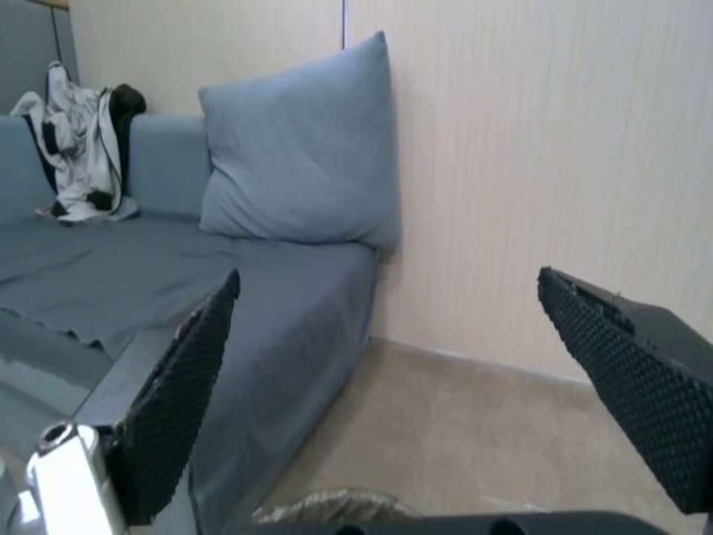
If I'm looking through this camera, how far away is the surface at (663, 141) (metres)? 0.894 m.
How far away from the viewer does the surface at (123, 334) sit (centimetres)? 62.1 cm.
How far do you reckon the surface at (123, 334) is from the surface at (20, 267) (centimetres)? 50.8 cm.
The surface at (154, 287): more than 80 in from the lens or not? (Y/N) N.
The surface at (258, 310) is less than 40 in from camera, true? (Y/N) Y.
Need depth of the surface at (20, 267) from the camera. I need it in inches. 34.8 in.
